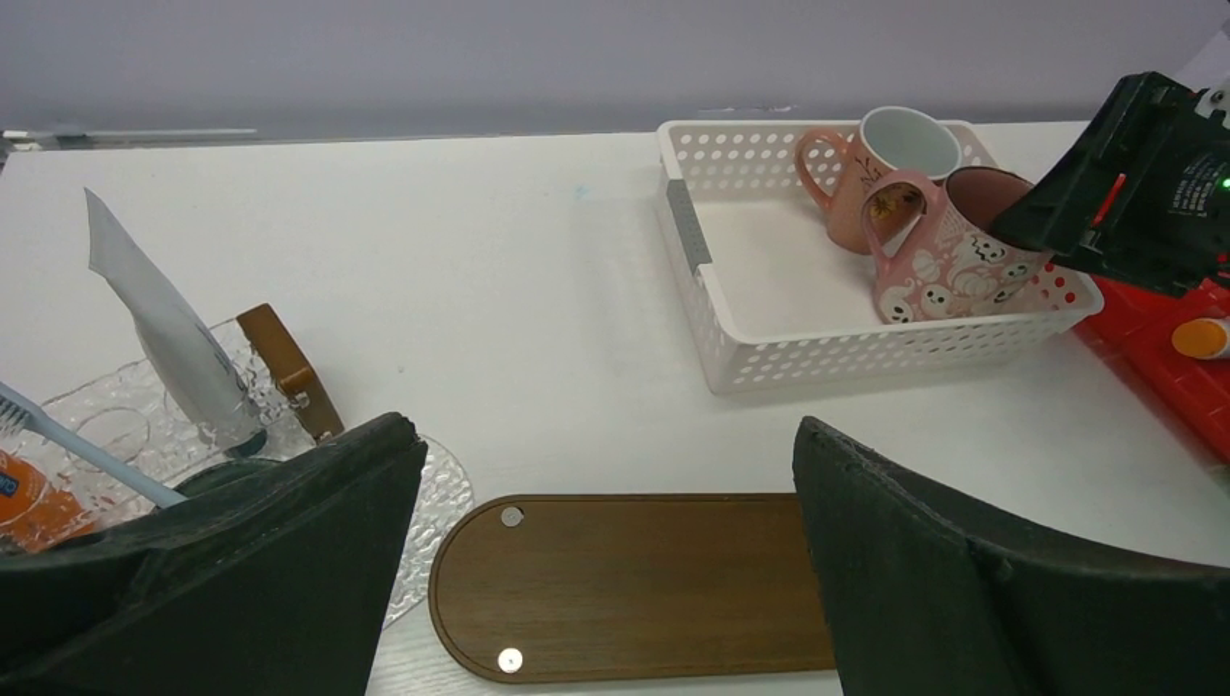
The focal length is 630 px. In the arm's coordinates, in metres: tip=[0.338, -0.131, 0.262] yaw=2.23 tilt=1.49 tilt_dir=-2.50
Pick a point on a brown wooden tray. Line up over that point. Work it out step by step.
Brown wooden tray: at (595, 587)
Going straight down, the gripper lands at: (559, 624)
Gap right in the image ≈ 0.019 m
Gap up in the image ≈ 0.020 m
Image right, in the arm's axes = (cos(yaw), sin(yaw)) = (cos(2.23), sin(2.23)) = (-0.612, 0.790)
Image up, in the arm's axes = (-sin(yaw), cos(yaw)) = (-0.790, -0.612)
Move = gap right * image right + gap up * image up = 0.019 * (-0.612, 0.790) + 0.020 * (-0.790, -0.612) = (-0.027, 0.003) m
Target = tip + move = (0.338, -0.131) + (-0.027, 0.003) = (0.311, -0.128) m
Length of the move = sqrt((-0.027)^2 + 0.003^2) = 0.027 m
Lined up before moving (within 0.02 m)? 0.027 >= 0.02, so no
